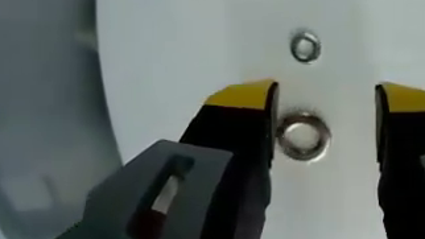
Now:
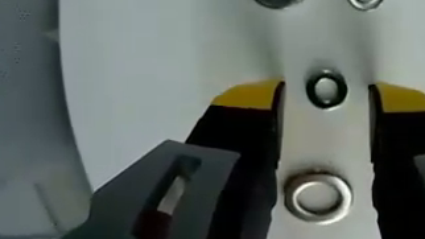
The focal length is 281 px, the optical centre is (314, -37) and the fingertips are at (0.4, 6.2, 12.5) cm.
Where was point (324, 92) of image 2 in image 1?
[303, 49]
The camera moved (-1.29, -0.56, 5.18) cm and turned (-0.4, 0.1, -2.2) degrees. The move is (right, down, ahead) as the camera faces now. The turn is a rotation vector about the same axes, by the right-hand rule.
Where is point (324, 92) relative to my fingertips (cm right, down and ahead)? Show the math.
In image 1: (303, 49)
Lens distortion: too large to triangulate
Depth by eye ~ 11.8 cm
Right of the camera ~ 0.4 cm
Down from the camera ~ 5.8 cm
Offset = (right, down, depth) - fingertips = (0.4, 5.8, 11.8) - (0.4, 6.2, 12.5) = (0.0, -0.4, -0.7) cm
Between the fingers? yes
